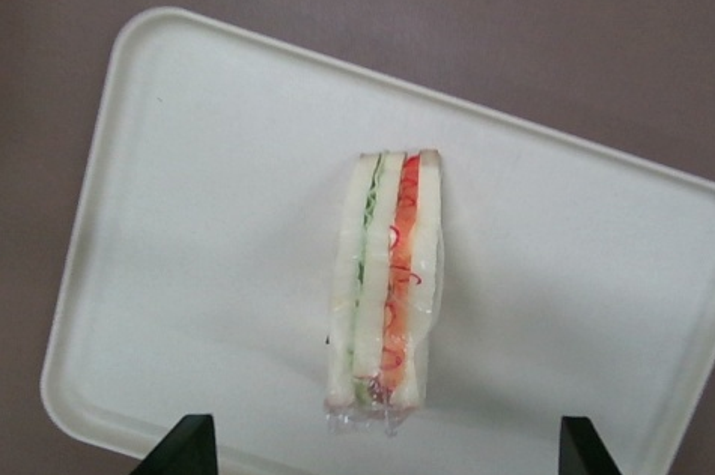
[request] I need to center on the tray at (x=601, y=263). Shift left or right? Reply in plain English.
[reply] With the gripper as reference, the tray at (x=601, y=263) sits to the right.
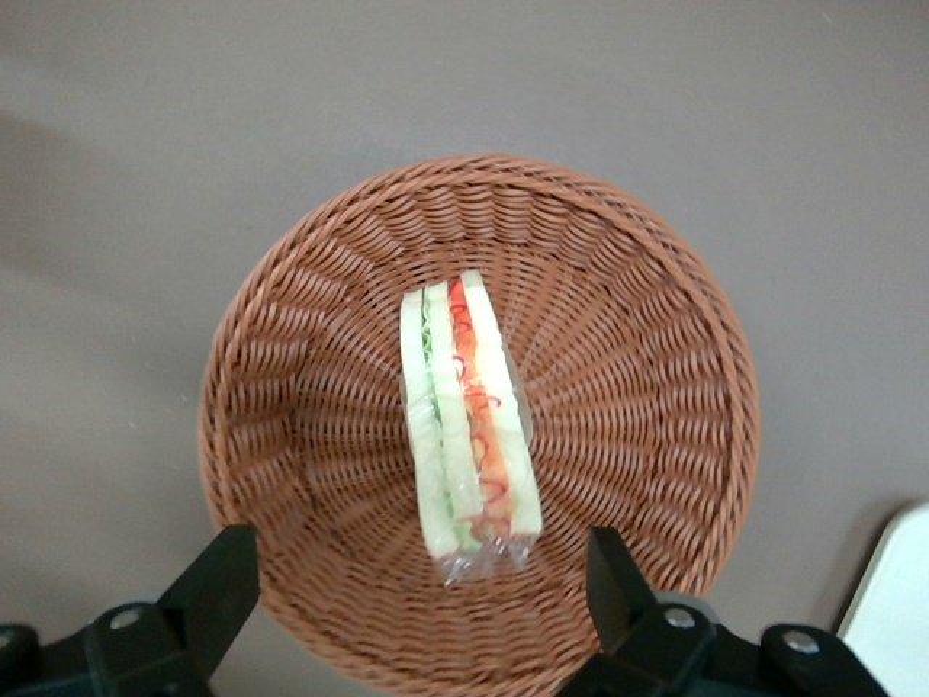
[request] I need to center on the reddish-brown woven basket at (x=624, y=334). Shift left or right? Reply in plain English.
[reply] With the gripper as reference, the reddish-brown woven basket at (x=624, y=334) sits to the right.
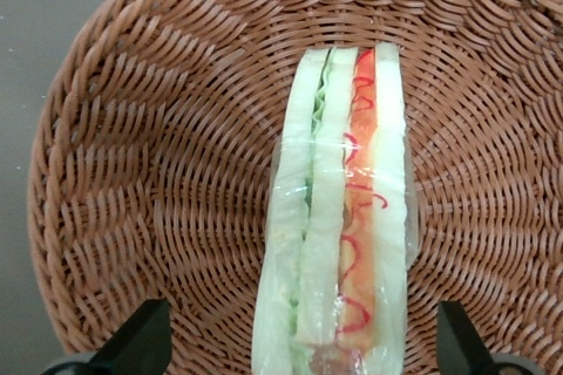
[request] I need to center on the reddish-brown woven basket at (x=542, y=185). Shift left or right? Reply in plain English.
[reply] With the gripper as reference, the reddish-brown woven basket at (x=542, y=185) sits to the right.
